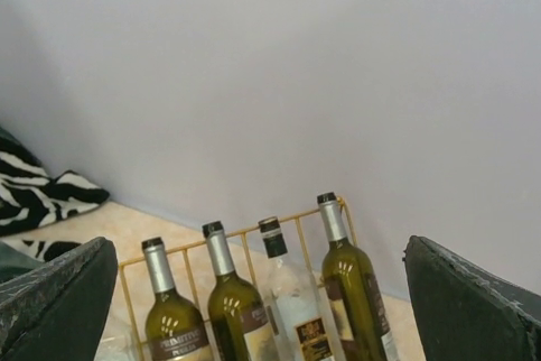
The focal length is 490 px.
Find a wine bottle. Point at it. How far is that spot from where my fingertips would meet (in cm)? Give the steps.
Where the fingertips would meet: at (260, 245), depth ≈ 14.9 cm
Wine bottle: at (176, 332), depth ≈ 59.4 cm
Forward = object depth − fingertip depth = 59.4 − 14.9 = 44.5 cm
Right of the fingertips ≈ -11.6 cm
Down from the fingertips ≈ 16.8 cm
Straight-line distance = √(forward² + right² + down²) = √(44.5² + (-11.6)² + 16.8²) = 49.0 cm
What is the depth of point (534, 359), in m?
0.08
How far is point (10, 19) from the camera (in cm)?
82.1
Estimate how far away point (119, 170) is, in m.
0.95
